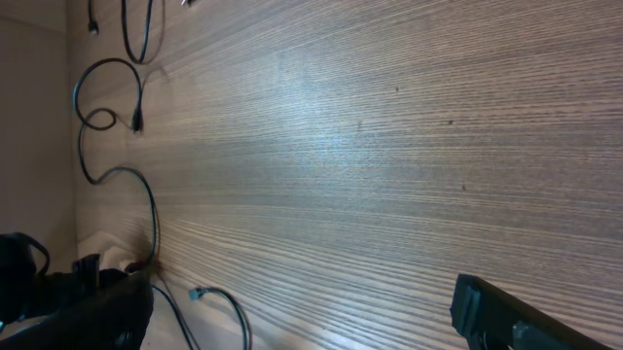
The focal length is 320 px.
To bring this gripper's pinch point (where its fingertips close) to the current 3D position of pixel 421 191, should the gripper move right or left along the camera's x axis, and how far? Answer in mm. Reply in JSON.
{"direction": "right", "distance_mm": 103}

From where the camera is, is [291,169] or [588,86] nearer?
[588,86]

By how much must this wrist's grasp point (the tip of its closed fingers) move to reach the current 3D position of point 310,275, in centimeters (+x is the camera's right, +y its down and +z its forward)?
(0.2, 8.1, 26.6)

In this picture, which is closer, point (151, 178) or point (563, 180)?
point (563, 180)

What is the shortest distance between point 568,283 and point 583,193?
0.220 feet

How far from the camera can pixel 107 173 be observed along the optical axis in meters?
0.629

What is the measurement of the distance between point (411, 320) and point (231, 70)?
0.362 metres

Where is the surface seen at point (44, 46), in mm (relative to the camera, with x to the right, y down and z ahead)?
(-578, -281, 685)

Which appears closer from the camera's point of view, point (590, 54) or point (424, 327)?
point (590, 54)

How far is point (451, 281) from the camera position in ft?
0.907

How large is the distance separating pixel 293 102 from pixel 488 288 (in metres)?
0.310

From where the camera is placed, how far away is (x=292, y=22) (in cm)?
36.0

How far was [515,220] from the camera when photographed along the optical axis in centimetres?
24.8

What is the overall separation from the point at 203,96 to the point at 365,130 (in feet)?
0.841

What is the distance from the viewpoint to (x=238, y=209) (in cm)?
42.2

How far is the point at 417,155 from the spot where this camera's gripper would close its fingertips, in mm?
224

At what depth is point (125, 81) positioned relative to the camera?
57.4 cm

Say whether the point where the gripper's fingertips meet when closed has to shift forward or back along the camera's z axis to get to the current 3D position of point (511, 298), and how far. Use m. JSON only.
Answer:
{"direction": "back", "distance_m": 0.018}

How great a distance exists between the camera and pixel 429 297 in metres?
0.287

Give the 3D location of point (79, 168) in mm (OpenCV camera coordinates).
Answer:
(-515, -12, 703)

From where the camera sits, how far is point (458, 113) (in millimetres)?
267

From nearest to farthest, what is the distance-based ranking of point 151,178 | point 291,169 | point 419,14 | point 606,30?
point 606,30, point 419,14, point 291,169, point 151,178

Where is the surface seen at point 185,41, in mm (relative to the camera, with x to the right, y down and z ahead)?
(-184, -199, 470)

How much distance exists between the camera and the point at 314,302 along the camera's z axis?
0.360 meters

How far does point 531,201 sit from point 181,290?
1.596 ft

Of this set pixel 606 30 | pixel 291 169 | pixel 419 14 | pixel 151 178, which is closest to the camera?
pixel 606 30

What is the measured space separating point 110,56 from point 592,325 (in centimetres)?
77.0
